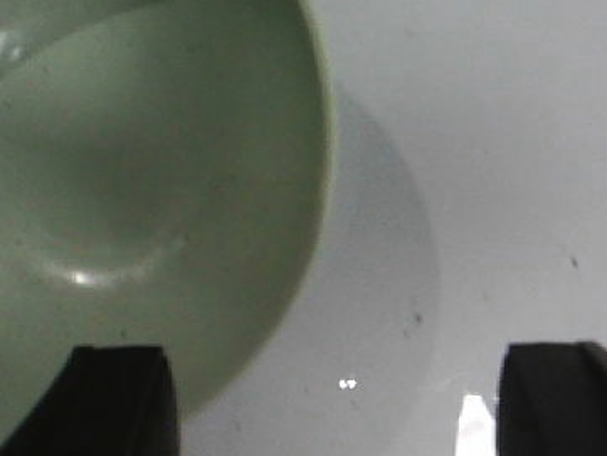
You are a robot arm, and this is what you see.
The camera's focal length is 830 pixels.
Seen from the camera, the point at x=15, y=376 lies at a depth of 8.2 inches.
The distance from the camera to the point at x=24, y=184 is 9.2 inches.
From where the picture was taken, the point at x=155, y=365 is about 4.1 inches away.
Judging by eye, the point at x=527, y=339 is 8.8 inches from the camera.
The z-distance from the camera to the point at x=402, y=63 is 8.8 inches.
Seen from the camera, the point at x=111, y=98 lies at a depth of 9.1 inches.
